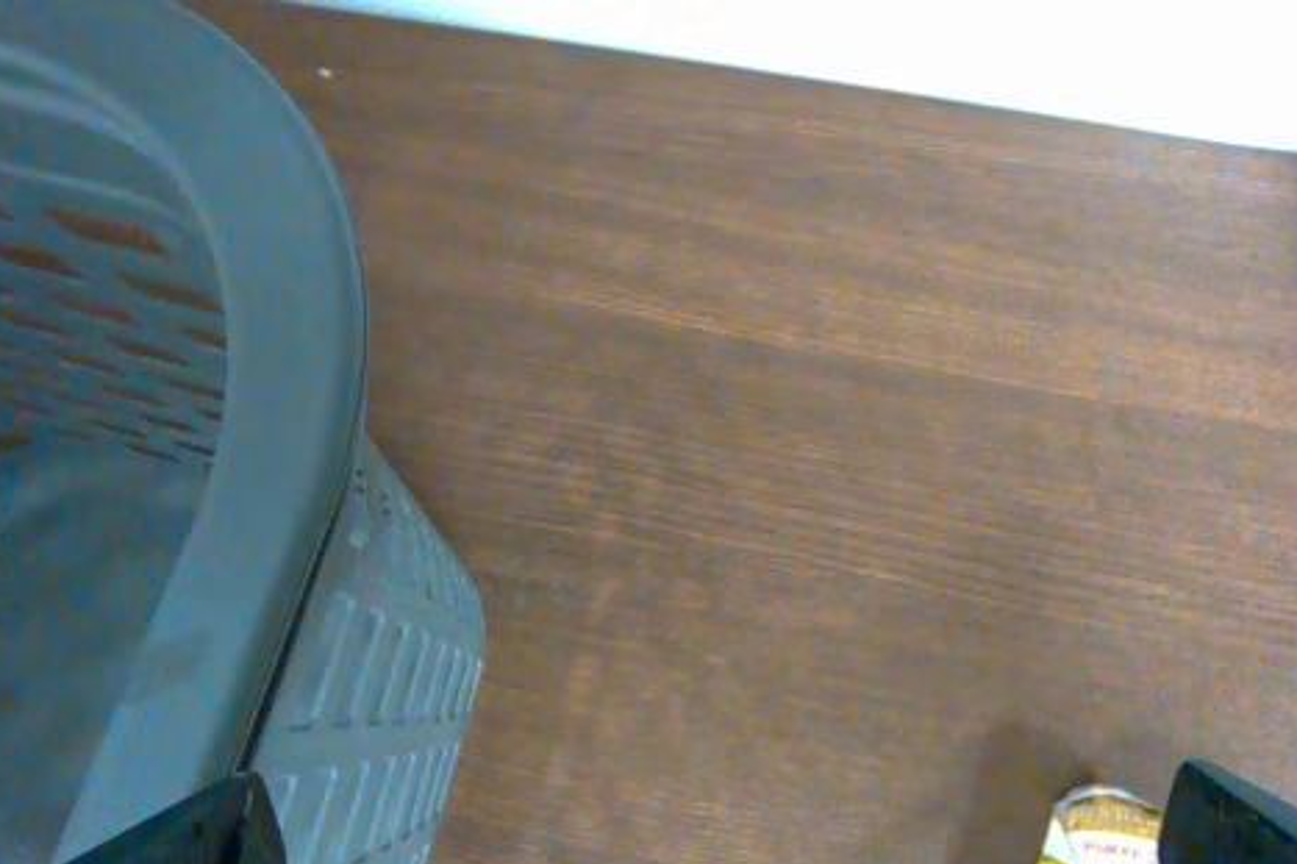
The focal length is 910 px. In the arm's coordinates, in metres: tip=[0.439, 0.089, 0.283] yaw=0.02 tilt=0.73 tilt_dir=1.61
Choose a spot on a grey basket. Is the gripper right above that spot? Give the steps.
Grey basket: pixel (115, 557)
Spot straight below the gripper: (734, 774)
Gap right in the picture: about -0.263 m
Gap up in the picture: about 0.085 m
Picture right, in the arm's axes = (cos(yaw), sin(yaw)) = (cos(0.02), sin(0.02)) = (1.000, 0.020)
Picture up, in the arm's axes = (-sin(yaw), cos(yaw)) = (-0.020, 1.000)
Move = gap right * picture right + gap up * picture up = -0.263 * (1.000, 0.020) + 0.085 * (-0.020, 1.000) = (-0.265, 0.080) m
Goal = tip + move = (0.439, 0.089) + (-0.265, 0.080) = (0.174, 0.169) m
Length of the move = sqrt((-0.265)^2 + 0.080^2) = 0.277 m
Lined up (within 0.02 m)? 0.277 >= 0.02, so no
